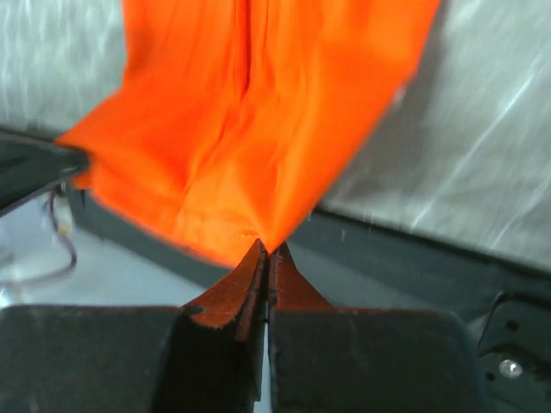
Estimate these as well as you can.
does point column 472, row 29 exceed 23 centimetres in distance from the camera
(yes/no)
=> no
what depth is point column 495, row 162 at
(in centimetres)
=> approx. 15.8 centimetres
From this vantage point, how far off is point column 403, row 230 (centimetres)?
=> approx. 19.8 centimetres
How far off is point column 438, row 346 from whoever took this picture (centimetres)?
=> approx. 3.1 centimetres
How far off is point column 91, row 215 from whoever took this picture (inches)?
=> approx. 16.0 inches
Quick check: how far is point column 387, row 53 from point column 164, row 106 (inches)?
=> approx. 6.1 inches
